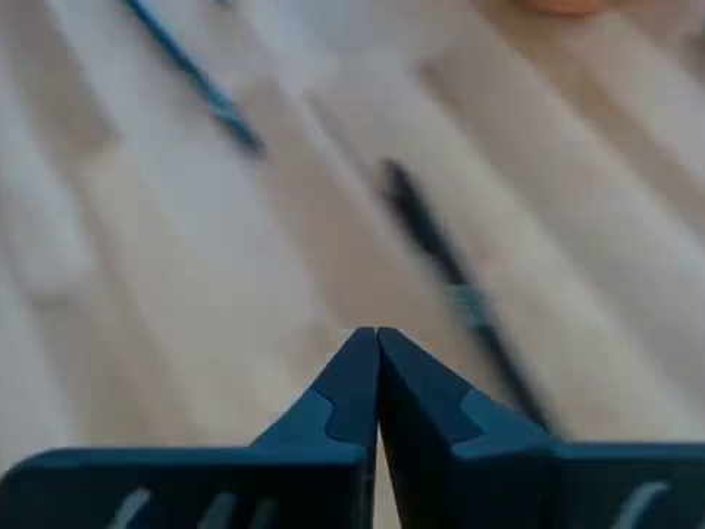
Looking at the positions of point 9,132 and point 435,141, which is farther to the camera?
point 9,132

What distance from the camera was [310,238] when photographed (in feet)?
0.705

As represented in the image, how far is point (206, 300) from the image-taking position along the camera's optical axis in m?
0.216

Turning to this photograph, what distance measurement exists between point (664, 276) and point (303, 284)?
146 mm

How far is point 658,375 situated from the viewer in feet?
0.602

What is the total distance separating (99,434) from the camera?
212 millimetres

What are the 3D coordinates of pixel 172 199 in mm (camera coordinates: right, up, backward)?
(-88, 32, -230)

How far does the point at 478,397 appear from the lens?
72 mm

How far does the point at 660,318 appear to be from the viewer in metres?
0.187

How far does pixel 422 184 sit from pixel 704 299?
0.118m

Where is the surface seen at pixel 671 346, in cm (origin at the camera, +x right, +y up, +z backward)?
(12.2, -3.1, -18.5)

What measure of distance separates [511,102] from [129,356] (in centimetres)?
20.9

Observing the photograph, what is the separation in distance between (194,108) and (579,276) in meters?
0.196

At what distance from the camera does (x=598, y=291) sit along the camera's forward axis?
19.2 centimetres

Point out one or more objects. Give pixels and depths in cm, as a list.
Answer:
- black pen [422,221]: 20.9 cm

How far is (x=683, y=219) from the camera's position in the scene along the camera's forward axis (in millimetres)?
193

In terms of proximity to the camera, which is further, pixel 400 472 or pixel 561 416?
pixel 561 416

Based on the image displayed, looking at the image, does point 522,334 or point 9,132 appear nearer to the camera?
point 522,334
